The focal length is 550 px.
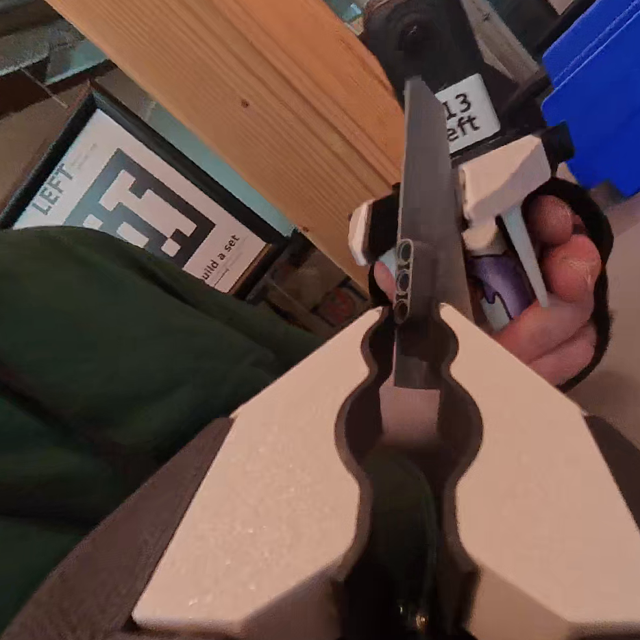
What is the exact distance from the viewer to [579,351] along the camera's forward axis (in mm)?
237

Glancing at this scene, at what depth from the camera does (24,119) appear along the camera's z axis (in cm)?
368.8

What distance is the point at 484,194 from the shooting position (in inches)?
5.93

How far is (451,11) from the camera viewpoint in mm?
251

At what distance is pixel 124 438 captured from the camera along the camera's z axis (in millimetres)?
314

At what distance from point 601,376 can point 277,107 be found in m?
0.52

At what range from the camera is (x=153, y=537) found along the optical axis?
0.247 ft

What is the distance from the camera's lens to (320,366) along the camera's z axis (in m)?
0.11

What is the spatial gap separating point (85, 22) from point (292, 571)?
790 mm

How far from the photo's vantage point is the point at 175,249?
833 mm

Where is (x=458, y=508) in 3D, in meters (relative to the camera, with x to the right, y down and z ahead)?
(0.020, 0.026, 0.073)

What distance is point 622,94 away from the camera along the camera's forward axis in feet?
1.20

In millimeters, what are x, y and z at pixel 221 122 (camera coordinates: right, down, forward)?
(-111, -235, 719)

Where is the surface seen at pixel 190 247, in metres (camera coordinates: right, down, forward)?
(-0.173, -0.098, 0.831)
